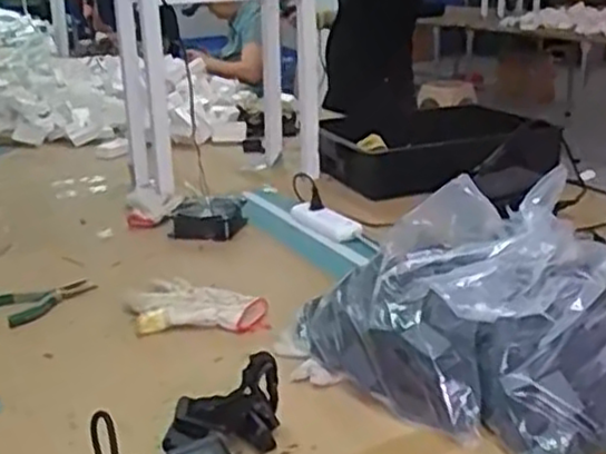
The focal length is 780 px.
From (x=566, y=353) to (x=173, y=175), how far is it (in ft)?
4.25

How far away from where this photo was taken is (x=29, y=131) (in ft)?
6.84

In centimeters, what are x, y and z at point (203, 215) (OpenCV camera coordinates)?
(-17.6, -2.1, 137.3)

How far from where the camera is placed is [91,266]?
4.037 feet

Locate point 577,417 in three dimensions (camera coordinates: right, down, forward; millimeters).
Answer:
(266, 185, 753)

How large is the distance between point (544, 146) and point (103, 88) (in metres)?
1.35

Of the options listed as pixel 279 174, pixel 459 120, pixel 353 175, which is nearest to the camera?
pixel 353 175

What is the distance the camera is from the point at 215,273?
1.27 meters

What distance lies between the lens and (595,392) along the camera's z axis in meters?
0.77

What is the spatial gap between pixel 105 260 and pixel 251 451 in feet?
1.93

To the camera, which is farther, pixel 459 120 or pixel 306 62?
pixel 459 120

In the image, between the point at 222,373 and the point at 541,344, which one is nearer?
the point at 541,344

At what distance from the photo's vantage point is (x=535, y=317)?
0.81 meters

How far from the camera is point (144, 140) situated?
6.142 ft

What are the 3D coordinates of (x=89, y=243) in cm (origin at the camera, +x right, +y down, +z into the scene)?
(-38.0, 2.9, 138.7)

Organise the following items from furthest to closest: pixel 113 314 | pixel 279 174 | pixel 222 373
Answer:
pixel 279 174, pixel 113 314, pixel 222 373

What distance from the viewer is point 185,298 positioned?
1.08 meters

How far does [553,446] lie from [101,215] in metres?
1.05

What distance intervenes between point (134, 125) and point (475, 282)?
1.23 m

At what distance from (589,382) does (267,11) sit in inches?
43.48

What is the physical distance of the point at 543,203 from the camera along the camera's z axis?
0.90 metres

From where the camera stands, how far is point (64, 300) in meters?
1.11

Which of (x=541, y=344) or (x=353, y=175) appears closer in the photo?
(x=541, y=344)
